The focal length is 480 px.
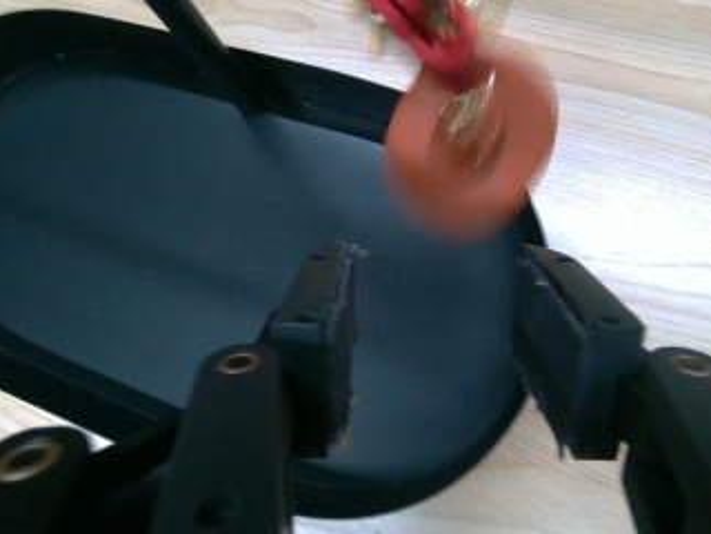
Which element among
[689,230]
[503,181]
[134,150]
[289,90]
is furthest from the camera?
[134,150]

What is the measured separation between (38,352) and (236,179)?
4.63 inches

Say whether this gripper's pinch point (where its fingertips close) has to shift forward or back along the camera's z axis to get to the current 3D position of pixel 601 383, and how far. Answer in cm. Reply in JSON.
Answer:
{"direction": "back", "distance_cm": 4.0}

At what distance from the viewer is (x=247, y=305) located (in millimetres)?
207

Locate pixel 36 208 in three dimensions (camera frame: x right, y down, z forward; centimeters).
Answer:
(-14.8, -2.8, 23.8)

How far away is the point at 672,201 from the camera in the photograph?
0.178m

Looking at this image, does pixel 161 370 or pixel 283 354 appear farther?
pixel 161 370

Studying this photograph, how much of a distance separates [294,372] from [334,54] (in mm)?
183

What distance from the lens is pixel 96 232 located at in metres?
0.229

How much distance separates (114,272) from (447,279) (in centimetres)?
14.7

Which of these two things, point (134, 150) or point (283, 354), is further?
point (134, 150)

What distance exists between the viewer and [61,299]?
228 mm

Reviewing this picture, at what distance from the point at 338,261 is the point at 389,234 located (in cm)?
10.2

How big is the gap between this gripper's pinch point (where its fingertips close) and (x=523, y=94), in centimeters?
5.5

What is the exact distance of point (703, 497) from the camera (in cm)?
4.8

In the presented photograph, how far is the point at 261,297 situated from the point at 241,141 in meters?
0.071

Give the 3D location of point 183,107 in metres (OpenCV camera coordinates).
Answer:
(-0.079, -0.073, 0.229)

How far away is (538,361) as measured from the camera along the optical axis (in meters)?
0.089

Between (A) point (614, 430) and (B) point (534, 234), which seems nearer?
(A) point (614, 430)

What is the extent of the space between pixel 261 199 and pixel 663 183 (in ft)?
0.542

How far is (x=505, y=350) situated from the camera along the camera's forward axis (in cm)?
18.1

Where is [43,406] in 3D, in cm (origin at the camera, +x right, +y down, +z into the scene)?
(-13.2, 5.9, 21.7)

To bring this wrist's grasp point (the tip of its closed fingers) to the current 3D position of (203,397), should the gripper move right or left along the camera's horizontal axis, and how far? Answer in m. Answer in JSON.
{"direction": "left", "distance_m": 0.039}

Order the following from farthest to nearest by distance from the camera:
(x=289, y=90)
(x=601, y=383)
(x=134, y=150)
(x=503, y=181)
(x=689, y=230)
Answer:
(x=134, y=150), (x=289, y=90), (x=689, y=230), (x=503, y=181), (x=601, y=383)

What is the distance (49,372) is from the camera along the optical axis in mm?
223

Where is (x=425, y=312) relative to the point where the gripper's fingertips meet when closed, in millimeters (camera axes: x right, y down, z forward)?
(9, 12, 79)

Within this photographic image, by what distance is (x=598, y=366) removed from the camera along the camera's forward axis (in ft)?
0.230
